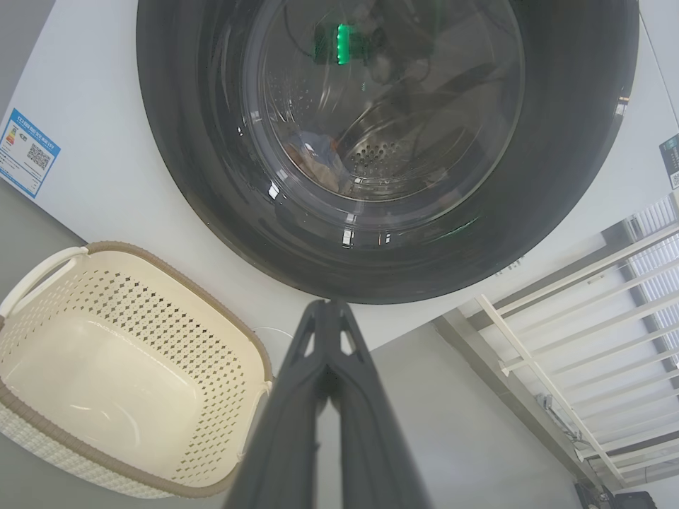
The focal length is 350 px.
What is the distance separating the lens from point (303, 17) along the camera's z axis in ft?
1.152

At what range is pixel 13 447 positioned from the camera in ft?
1.104

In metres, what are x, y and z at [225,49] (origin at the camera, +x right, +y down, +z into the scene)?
(-0.115, -0.206, 0.352)

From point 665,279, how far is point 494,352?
0.882m

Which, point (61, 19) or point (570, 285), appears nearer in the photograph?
point (61, 19)

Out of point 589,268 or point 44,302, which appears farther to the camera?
point 589,268

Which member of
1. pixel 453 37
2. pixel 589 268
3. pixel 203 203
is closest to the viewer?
pixel 453 37

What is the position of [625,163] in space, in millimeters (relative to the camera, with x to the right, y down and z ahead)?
(321, -102, 381)

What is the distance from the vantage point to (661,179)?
1.269 ft

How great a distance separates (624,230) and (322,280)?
164.6 centimetres

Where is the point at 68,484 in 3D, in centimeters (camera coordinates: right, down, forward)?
(-30.3, 25.7, 35.7)

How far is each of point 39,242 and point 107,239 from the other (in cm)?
9.0

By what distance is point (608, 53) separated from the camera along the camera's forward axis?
0.302m

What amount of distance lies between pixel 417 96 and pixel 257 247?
0.849 ft

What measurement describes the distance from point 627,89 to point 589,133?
0.045 metres

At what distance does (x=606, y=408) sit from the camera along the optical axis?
6.834 feet

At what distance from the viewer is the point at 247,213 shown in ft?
1.409

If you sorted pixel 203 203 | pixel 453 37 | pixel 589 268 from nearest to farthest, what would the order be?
1. pixel 453 37
2. pixel 203 203
3. pixel 589 268

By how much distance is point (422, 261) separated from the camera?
448 millimetres

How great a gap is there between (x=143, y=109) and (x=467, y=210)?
397mm

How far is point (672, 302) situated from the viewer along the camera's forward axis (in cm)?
159.9

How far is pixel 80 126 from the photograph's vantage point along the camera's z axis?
0.416 metres
